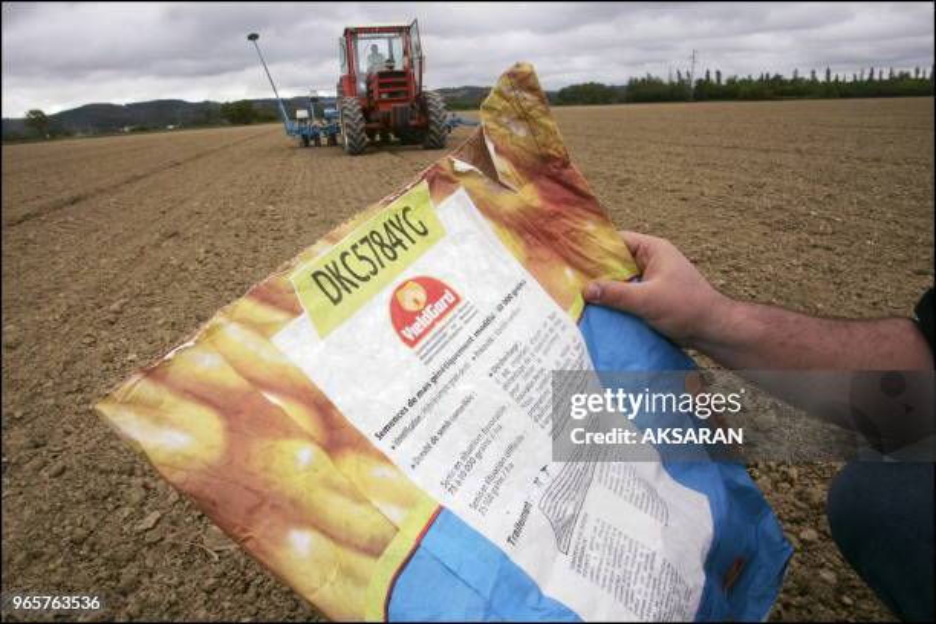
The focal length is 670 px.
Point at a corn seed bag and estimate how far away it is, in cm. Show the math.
Pixel: (451, 413)
Edge pixels: (201, 328), (788, 548)
Span in the image = √((788 - 201)² + (548 - 328)²) = 627 px
Actual span ≈ 47.5 cm
Depth = focal length · actual span / span in the image = 670 · 47.5 / 627 = 50.8 cm
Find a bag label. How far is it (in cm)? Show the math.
Pixel: (367, 260)
Edge pixels: (306, 311), (432, 205)
Span in the image = √((432 - 306)² + (311 - 205)²) = 165 px
Actual span ≈ 13.3 cm
Depth = focal length · actual span / span in the image = 670 · 13.3 / 165 = 54.0 cm
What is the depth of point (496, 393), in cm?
53.3
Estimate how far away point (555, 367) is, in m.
0.577
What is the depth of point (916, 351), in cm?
62.7
